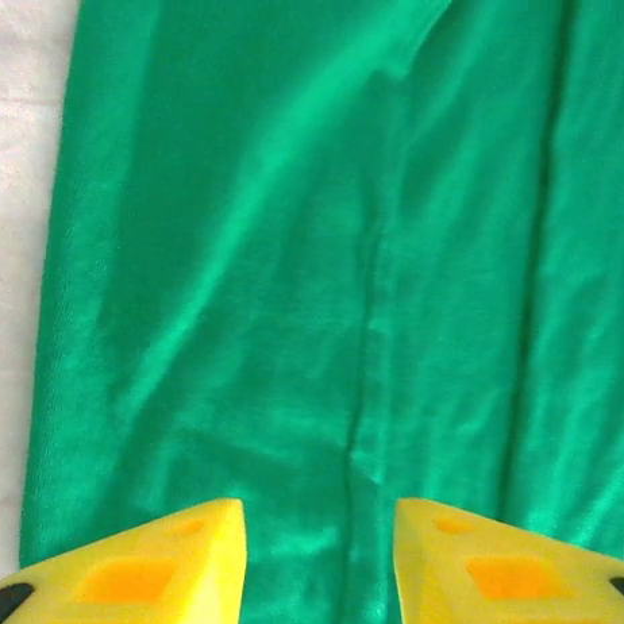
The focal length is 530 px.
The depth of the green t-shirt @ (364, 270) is 171 millimetres.
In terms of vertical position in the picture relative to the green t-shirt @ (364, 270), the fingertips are further down.
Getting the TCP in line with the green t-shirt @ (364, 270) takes 15 millimetres right and 13 millimetres up.
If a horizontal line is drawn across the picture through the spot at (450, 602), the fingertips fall above it.
